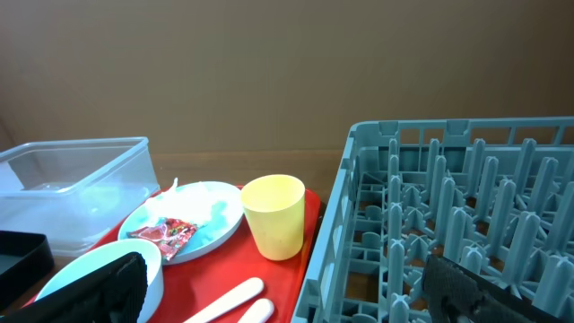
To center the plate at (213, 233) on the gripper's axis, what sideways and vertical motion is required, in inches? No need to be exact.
4 inches to the left and 8 inches down.
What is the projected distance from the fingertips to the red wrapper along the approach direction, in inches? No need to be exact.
Approx. 9 inches.
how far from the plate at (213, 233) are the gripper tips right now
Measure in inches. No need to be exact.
Approx. 13 inches.
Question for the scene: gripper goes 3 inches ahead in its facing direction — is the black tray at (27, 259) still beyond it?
Yep.
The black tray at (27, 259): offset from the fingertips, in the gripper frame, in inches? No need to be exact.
13 inches to the left, 7 inches down and 8 inches forward.
